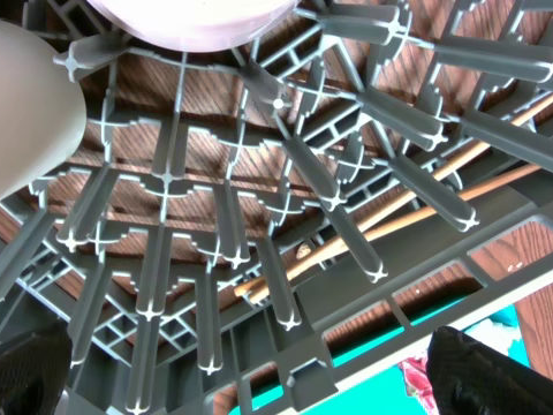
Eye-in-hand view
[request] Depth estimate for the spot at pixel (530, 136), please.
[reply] about 204 mm
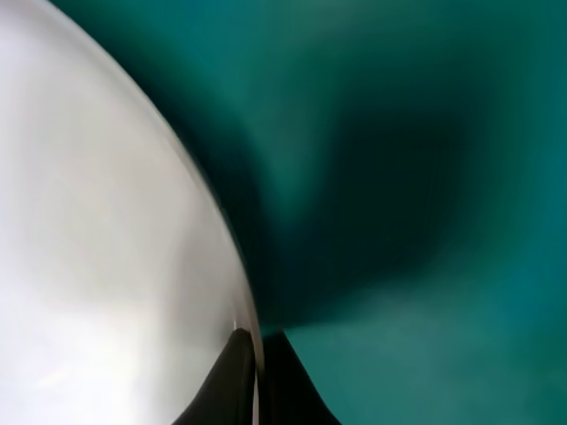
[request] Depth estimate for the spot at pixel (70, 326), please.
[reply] about 116 mm
